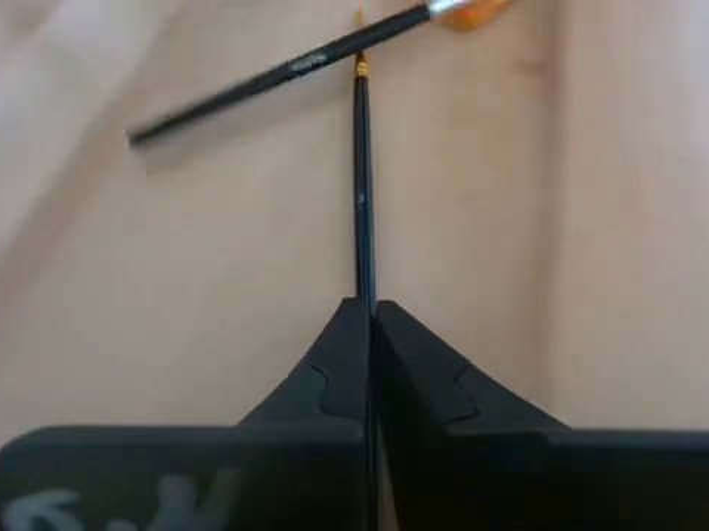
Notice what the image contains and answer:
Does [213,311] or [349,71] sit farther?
[349,71]

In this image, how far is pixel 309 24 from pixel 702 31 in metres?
0.123

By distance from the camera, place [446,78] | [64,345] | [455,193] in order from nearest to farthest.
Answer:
1. [64,345]
2. [455,193]
3. [446,78]

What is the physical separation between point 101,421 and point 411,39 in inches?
5.31

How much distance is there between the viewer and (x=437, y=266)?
11.1cm

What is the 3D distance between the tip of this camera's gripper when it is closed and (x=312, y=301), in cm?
1.9

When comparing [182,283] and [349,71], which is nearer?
[182,283]

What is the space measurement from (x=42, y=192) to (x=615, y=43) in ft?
0.560

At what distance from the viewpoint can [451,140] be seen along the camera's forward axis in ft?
0.425

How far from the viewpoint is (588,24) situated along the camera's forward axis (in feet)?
0.506

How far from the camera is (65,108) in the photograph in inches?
5.25

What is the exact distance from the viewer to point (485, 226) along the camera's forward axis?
116 mm

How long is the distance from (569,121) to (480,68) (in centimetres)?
3.0

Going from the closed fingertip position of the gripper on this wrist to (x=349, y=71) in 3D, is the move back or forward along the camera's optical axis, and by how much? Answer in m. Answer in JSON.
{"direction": "forward", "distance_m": 0.032}

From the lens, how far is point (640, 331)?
0.341 ft

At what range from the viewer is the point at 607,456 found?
0.035 metres

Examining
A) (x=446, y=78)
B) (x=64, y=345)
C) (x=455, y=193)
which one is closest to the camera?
(x=64, y=345)

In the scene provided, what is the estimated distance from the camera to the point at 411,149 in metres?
0.128

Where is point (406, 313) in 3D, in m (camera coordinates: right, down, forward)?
(0.011, 0.010, 0.098)

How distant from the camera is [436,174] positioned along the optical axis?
0.124 metres

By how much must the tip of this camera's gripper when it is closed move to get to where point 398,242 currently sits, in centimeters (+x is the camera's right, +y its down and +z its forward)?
(0.5, -2.5, 0.4)

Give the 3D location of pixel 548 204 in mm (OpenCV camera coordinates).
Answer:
(48, -15, 120)

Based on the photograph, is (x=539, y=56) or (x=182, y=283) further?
(x=539, y=56)

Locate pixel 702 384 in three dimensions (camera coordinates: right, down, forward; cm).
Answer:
(7.0, 2.4, 9.9)

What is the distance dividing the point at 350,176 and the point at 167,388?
0.219ft

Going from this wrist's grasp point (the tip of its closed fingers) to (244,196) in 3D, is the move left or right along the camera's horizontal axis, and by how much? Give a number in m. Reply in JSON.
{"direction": "left", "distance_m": 0.033}

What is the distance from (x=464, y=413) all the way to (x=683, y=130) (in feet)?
0.386
